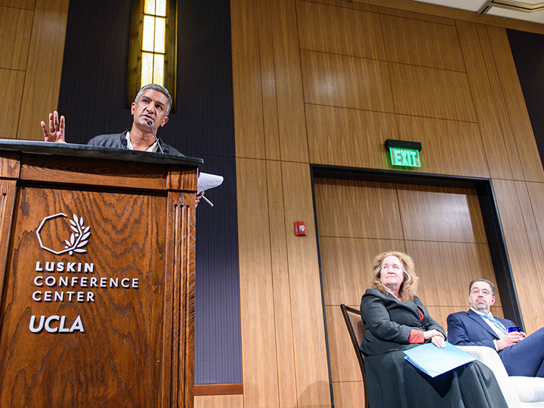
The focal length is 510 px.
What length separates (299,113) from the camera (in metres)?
4.17

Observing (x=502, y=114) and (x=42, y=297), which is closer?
(x=42, y=297)

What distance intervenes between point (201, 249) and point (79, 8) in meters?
2.12

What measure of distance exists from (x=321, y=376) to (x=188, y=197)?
2481 mm

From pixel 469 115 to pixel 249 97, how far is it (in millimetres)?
2113

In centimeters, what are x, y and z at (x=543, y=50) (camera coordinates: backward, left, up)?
(-535, -288, 163)

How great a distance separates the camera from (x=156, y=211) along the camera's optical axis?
4.24 feet

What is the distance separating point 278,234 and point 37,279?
258 cm

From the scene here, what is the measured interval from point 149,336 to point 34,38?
334 cm

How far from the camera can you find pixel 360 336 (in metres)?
2.77

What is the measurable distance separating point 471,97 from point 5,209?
4.51m

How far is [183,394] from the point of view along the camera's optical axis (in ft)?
3.77

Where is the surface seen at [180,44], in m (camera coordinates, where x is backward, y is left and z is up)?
(-4.09, 0.73, 1.28)

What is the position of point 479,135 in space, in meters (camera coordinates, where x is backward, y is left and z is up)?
(-4.65, -1.92, 0.63)

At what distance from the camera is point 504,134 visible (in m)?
4.72

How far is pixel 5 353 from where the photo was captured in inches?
43.8

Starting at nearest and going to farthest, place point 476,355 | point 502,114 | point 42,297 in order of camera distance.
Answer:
point 42,297 < point 476,355 < point 502,114

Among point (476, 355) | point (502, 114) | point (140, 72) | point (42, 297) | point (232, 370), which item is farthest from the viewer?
point (502, 114)

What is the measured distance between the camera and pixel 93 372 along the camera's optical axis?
1135 mm

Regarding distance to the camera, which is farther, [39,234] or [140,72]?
[140,72]

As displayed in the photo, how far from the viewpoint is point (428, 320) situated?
9.12 feet

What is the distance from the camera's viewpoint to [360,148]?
423 cm
